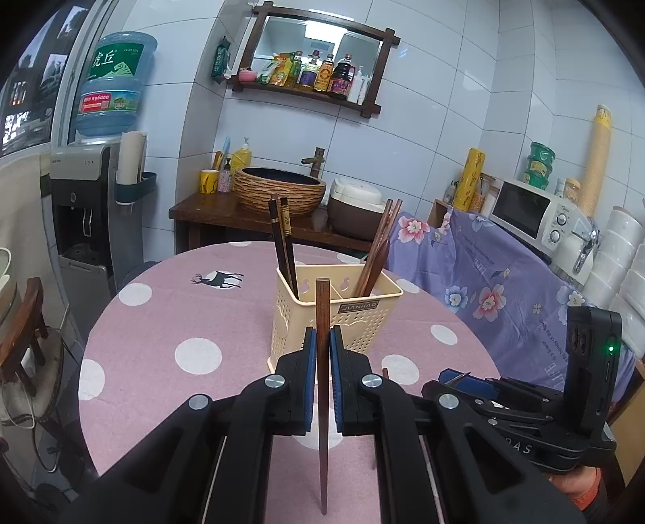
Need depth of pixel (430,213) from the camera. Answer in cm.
139.5cm
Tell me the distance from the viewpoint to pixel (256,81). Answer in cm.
88.1cm
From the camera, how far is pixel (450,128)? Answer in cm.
113.4cm
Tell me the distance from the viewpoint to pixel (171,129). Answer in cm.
67.5cm
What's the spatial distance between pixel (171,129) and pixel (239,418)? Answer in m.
0.993m
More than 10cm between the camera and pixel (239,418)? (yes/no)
No
